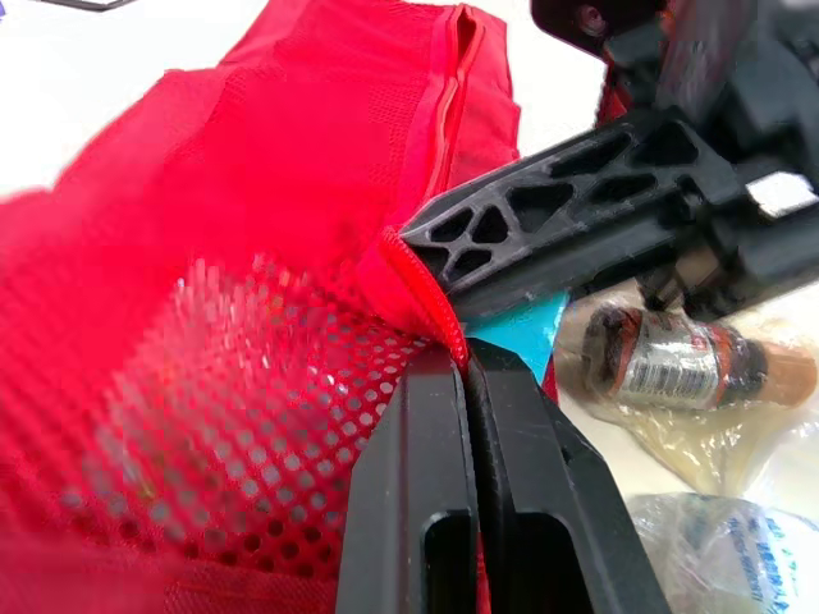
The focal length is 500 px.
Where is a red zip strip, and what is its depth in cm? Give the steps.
Position in the image: (402, 259)
Edges: (385, 230), (468, 357)
Size in pixels = √((468 − 385)² + (357 − 230)²) = 152 px
True size ≈ 3.0 cm
Distance from the camera = focal length × true size ÷ size in pixels = 500 × 3.0 ÷ 152 = 9.9 cm
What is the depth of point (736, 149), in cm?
8.9
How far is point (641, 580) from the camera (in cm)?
5.1
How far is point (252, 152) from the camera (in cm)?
19.8
